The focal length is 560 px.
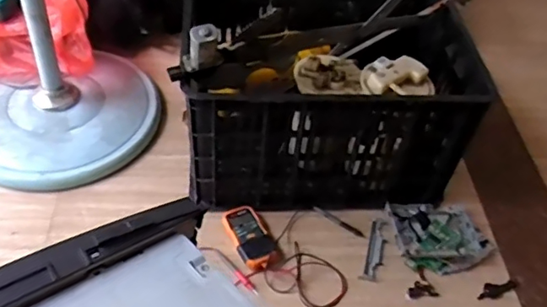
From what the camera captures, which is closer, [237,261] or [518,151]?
[237,261]

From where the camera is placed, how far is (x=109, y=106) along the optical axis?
3.676ft

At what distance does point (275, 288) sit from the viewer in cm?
94.2

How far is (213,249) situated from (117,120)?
12.87 inches

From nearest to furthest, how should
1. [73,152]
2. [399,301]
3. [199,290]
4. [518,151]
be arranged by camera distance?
[199,290] → [399,301] → [73,152] → [518,151]

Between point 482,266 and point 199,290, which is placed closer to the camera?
point 199,290

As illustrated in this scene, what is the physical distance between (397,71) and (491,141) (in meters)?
0.39

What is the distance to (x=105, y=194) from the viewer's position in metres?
1.04

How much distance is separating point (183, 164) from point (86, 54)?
311 mm

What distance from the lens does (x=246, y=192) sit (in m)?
1.03

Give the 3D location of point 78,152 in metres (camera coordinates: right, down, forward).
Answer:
(-0.370, -0.002, 1.058)

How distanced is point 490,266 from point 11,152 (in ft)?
3.01

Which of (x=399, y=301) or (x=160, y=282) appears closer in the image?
(x=160, y=282)

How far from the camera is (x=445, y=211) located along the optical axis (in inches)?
42.57

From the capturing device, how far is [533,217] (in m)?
1.12

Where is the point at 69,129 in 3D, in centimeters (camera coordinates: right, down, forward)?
(-39.4, -4.6, 108.0)

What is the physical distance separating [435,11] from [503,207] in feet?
1.34

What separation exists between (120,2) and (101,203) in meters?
0.49

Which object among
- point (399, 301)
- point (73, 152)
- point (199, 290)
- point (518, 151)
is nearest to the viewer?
point (199, 290)

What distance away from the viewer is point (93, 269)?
269 millimetres

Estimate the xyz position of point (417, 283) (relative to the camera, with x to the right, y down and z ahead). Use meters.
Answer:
(0.250, 0.226, 0.970)

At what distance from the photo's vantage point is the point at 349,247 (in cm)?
100.9

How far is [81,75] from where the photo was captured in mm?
1129
